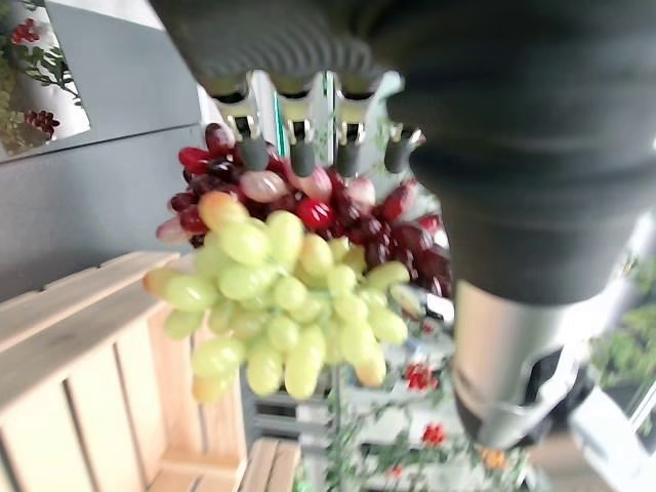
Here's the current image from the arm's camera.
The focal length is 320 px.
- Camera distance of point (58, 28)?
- About 13.7 in.
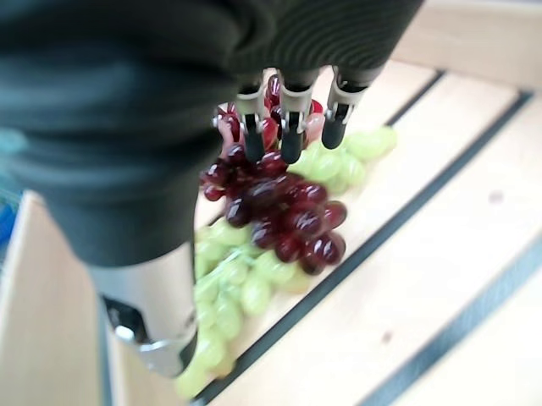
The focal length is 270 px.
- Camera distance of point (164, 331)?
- About 3.1 in.
